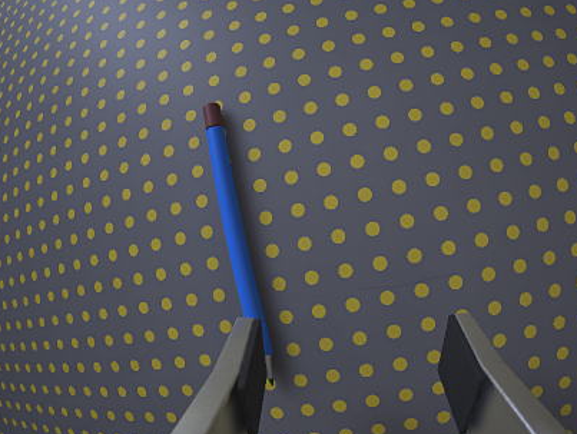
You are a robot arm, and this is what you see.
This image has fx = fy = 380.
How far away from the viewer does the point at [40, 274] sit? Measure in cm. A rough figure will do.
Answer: 19 cm.
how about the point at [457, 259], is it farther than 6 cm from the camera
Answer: Yes.
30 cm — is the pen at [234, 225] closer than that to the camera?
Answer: Yes.
